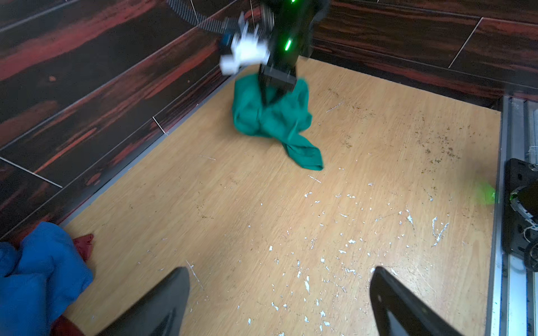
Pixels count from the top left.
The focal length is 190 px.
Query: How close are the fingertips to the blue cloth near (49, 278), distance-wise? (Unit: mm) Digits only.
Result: 427
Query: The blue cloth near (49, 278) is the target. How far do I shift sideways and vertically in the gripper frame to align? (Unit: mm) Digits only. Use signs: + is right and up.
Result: [-354, -195]
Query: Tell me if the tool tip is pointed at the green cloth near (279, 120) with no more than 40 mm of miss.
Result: Yes.
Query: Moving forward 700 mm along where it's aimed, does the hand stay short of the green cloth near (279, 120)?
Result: No.
